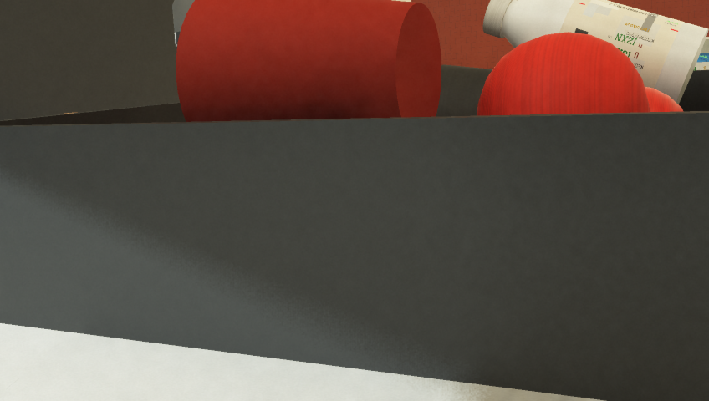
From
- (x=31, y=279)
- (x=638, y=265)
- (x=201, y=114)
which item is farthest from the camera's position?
(x=201, y=114)

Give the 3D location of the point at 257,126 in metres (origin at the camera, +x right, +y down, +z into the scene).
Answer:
(-0.029, -0.022, 0.229)

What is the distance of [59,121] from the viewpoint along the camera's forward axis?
0.34 m

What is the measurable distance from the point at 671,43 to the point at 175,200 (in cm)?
35.4

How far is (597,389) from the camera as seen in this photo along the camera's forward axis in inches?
7.89

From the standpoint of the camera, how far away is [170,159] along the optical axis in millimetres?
244

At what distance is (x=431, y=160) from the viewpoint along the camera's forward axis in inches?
8.19

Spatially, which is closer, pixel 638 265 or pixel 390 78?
pixel 638 265

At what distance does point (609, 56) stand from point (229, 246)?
0.18 m

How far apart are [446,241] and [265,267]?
60mm

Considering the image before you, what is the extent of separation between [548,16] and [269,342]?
34.4 cm

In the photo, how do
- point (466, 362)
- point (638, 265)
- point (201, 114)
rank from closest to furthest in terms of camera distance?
point (638, 265) → point (466, 362) → point (201, 114)

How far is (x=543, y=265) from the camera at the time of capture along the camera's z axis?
0.658 ft

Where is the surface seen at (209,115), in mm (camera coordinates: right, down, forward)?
(-62, -36, 323)

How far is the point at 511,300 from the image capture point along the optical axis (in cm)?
20.6

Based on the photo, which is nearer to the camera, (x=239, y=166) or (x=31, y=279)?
(x=239, y=166)

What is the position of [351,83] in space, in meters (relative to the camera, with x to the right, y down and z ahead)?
(-0.001, -0.046, 0.299)

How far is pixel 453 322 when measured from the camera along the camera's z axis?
0.702 ft

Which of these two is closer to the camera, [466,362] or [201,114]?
[466,362]

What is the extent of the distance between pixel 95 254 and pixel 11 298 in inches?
1.90

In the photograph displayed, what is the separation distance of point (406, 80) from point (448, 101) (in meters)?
0.20

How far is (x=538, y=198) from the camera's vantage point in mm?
198

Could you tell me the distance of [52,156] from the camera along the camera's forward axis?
0.27m
